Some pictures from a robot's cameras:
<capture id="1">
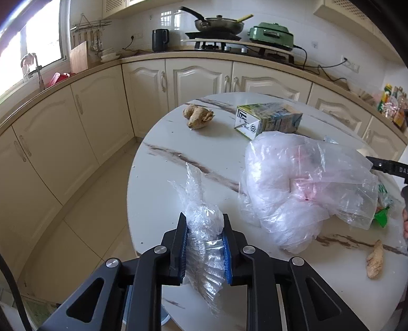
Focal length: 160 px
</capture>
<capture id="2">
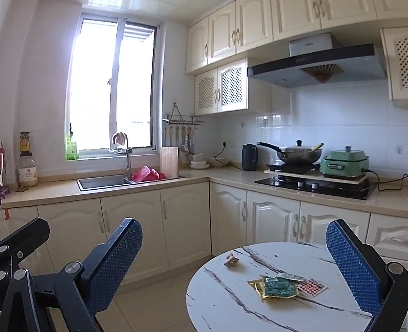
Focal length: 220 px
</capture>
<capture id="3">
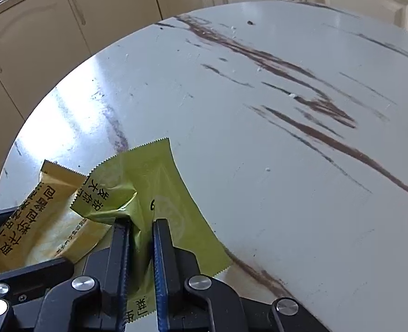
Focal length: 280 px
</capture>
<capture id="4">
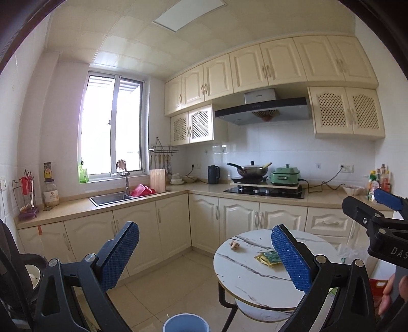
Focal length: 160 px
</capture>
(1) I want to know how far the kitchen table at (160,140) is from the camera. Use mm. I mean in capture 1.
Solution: 277
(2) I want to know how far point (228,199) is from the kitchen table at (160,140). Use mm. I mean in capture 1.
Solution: 157
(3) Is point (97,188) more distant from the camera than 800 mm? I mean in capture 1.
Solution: Yep
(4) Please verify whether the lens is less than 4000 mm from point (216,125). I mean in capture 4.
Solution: Yep
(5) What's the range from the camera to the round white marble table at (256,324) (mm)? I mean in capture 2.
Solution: 400
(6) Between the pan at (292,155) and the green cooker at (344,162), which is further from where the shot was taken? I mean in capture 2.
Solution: pan
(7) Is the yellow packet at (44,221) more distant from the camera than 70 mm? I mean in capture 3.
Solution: Yep
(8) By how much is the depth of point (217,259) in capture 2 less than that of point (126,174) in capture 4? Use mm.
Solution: 1109
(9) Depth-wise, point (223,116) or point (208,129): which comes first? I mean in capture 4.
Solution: point (223,116)
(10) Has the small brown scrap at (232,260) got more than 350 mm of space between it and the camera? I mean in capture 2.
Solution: Yep
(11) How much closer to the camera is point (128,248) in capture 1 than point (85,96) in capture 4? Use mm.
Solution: 664
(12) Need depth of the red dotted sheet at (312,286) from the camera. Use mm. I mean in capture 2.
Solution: 501
